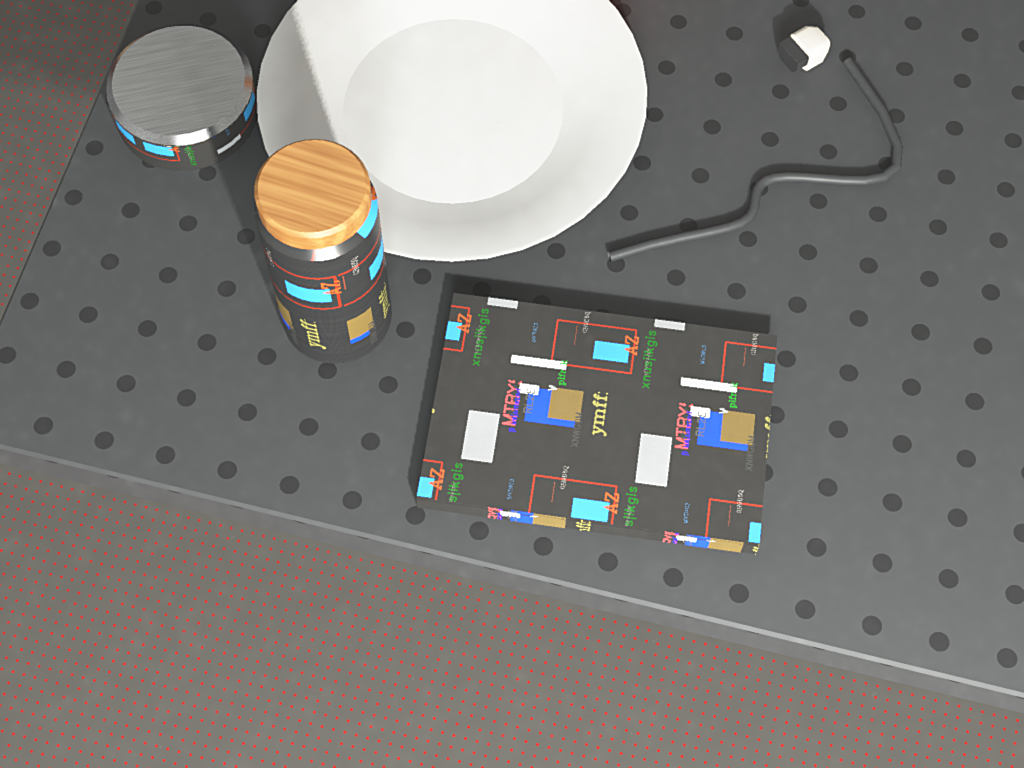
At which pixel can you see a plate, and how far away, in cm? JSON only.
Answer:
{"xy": [462, 112], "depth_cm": 98.7}

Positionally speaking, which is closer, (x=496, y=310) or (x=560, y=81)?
(x=496, y=310)

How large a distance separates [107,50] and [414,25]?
895 mm

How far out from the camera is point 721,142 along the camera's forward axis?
0.98 meters

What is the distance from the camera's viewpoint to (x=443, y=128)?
982mm

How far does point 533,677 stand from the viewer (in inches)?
59.76

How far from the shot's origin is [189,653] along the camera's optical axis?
1.53 m

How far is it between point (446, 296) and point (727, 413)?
0.569 feet

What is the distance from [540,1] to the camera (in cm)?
101.1

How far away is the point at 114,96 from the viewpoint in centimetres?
95.3

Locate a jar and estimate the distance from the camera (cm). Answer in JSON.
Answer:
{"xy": [324, 249], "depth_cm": 80.7}

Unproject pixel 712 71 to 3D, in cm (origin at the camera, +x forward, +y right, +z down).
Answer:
(100.5, 12.2, -19.1)

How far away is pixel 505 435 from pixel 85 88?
1067 millimetres

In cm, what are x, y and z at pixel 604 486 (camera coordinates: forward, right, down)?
(87.7, 4.9, 5.5)

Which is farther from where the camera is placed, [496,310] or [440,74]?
[440,74]

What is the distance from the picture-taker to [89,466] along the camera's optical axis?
2.936 ft

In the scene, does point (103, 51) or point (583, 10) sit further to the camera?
point (103, 51)

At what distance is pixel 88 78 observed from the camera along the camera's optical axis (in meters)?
1.79

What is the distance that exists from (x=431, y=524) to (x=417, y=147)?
0.23 meters
